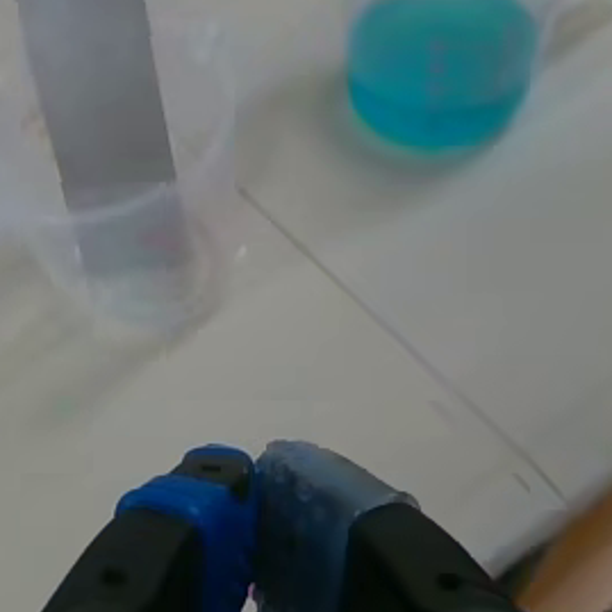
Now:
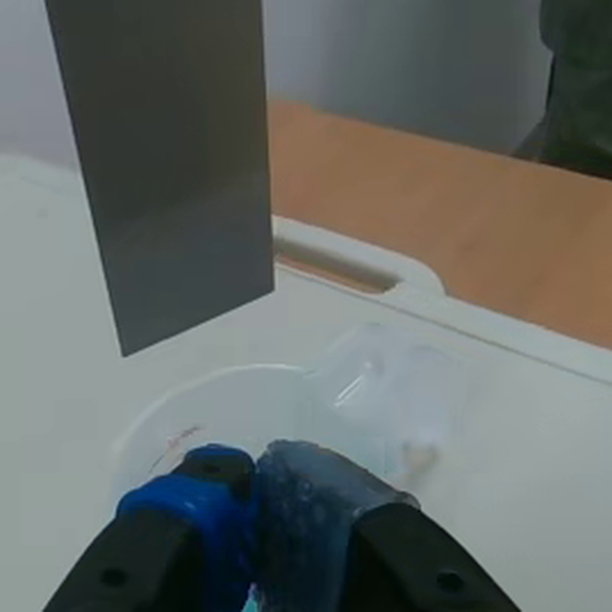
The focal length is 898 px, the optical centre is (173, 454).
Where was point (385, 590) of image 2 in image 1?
on the gripper
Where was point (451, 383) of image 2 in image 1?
out of view
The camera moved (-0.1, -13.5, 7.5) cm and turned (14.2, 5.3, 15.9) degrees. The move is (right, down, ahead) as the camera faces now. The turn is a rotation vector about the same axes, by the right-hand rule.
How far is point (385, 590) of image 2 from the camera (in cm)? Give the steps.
Same point in image 1: it moves with the camera, so can't triangulate
Estimated depth ≈ 9.4 cm
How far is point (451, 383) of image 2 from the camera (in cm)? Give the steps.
Same point in image 1: out of view, so can't triangulate
Estimated depth ≈ 40.1 cm
